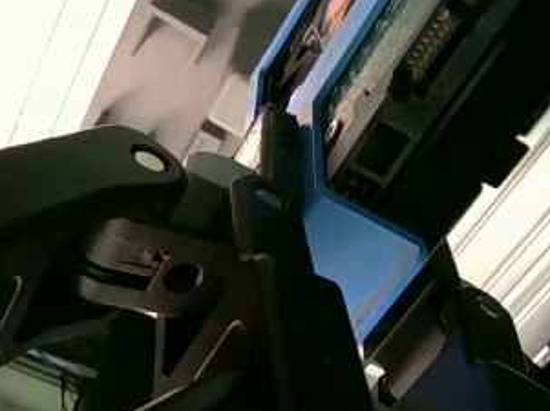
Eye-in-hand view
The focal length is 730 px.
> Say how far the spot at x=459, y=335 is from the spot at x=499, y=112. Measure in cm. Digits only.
4.0
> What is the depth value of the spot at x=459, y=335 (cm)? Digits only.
11.8
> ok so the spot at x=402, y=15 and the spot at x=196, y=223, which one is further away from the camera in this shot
spot at x=402, y=15
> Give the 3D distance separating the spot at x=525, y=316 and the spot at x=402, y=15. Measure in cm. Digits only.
47.6
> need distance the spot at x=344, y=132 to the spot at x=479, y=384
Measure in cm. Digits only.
5.7
